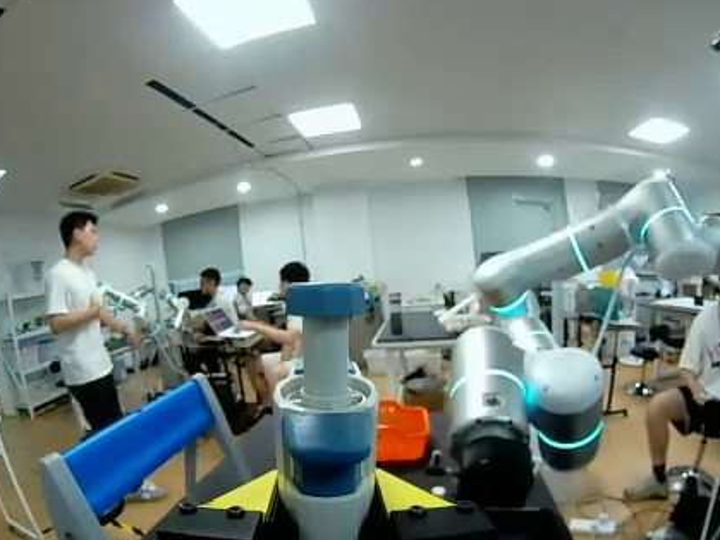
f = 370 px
Estimate the camera's range to pixel (578, 516). Answer: Roughly 1.21 m
How far away from the viewer does pixel (523, 521) sit? Answer: Roughly 0.25 m
Checking: how far is pixel (578, 516) from pixel (73, 195)? Answer: Roughly 5.46 m
Compute the depth of pixel (445, 90) in camera coordinates. Answer: Roughly 2.82 m
